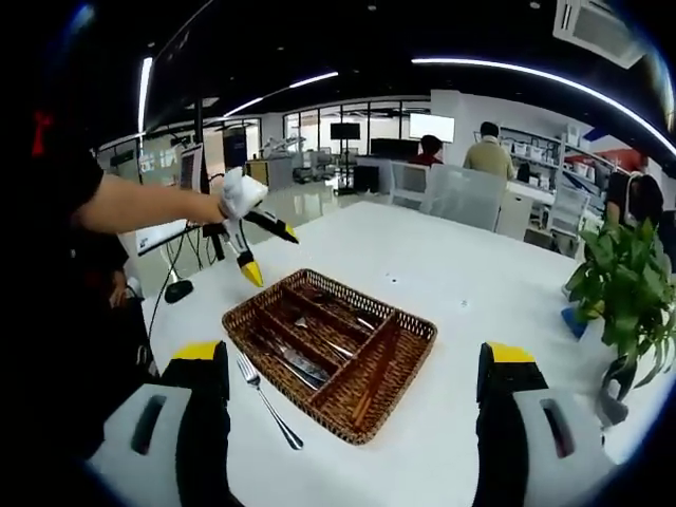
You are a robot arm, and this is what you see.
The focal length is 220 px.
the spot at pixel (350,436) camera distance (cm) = 20.6
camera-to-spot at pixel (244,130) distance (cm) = 529.3
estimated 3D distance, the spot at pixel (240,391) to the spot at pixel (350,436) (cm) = 20.1
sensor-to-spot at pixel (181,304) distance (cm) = 46.0
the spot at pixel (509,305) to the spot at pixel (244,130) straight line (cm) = 691.8
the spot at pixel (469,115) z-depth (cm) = 400.3
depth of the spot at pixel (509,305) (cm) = 47.6
